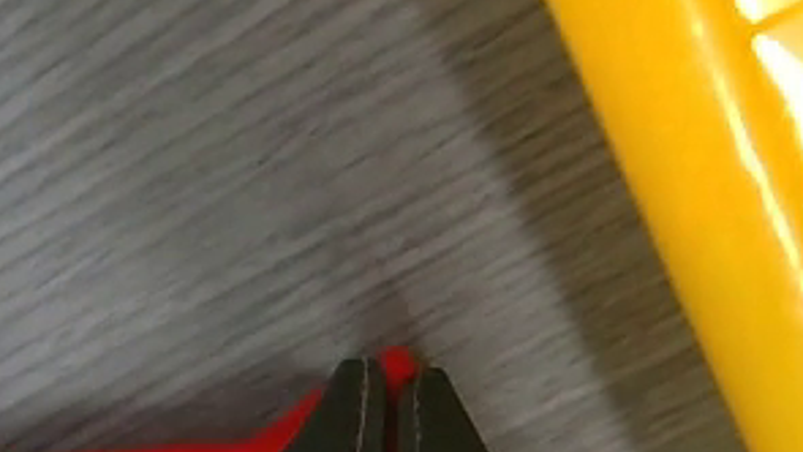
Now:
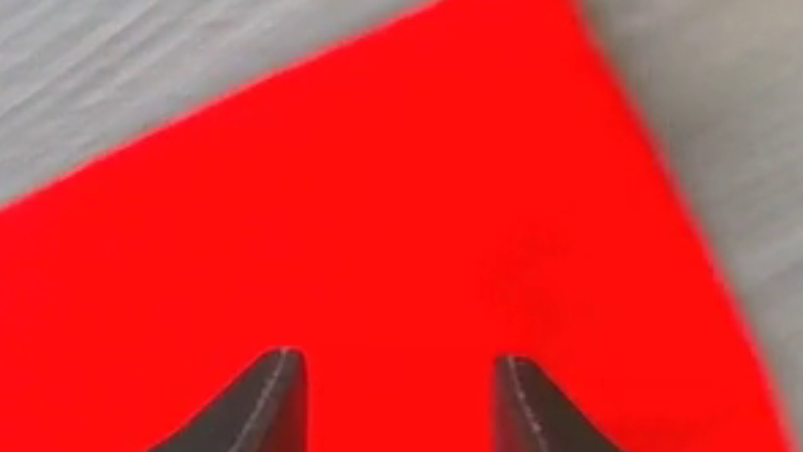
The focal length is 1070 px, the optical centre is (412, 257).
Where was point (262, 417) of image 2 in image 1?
on the gripper
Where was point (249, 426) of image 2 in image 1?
on the gripper
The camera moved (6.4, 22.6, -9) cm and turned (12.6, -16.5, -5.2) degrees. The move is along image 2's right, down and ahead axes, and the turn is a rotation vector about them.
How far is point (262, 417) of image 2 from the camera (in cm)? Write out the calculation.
In image 1: it moves with the camera, so can't triangulate
Depth by eye ~ 11.6 cm
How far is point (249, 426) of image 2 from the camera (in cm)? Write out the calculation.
In image 1: it moves with the camera, so can't triangulate
Depth by eye ~ 11.3 cm
